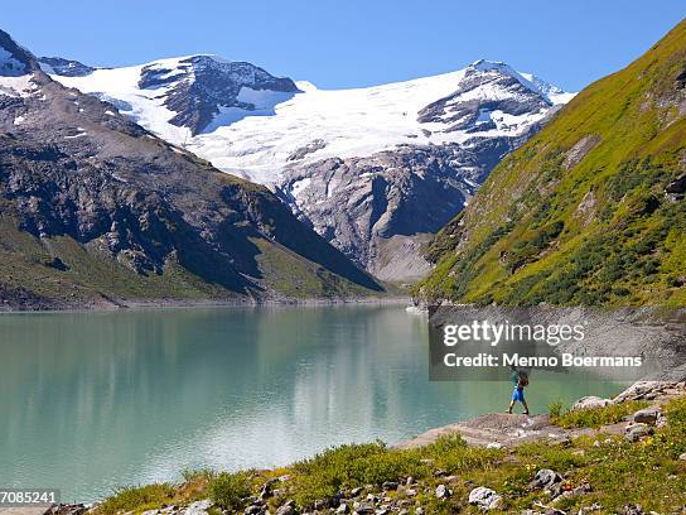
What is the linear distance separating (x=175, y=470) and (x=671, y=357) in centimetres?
4929

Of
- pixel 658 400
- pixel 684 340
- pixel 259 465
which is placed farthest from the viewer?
pixel 684 340

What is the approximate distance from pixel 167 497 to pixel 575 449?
16217 mm

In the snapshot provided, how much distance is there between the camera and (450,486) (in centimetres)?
2221

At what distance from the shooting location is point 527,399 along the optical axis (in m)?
77.0

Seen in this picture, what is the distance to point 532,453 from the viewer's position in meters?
24.1

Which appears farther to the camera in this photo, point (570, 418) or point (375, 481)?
point (570, 418)

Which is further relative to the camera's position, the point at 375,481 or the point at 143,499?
the point at 143,499

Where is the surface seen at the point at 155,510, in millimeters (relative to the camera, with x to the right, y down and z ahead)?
(-6925, 9357, 26309)

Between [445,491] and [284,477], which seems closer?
[445,491]

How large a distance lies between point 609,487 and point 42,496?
128 feet

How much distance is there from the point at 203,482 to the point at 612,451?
16.4 metres

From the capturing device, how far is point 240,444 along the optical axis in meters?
66.0

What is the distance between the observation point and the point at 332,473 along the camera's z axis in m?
24.7

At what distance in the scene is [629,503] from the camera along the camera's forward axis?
18.2 meters

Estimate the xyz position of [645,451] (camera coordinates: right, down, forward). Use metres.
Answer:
(9.45, 6.06, 21.89)

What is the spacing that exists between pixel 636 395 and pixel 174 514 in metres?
23.4

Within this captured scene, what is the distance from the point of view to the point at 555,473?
21.0 metres

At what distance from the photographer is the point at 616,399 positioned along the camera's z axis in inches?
1446

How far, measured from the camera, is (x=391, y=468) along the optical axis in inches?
956

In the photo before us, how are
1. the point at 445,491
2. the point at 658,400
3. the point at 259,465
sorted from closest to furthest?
1. the point at 445,491
2. the point at 658,400
3. the point at 259,465

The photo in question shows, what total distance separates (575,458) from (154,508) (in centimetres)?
1573

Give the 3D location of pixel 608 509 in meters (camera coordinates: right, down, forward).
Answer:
(6.81, 6.46, 17.97)
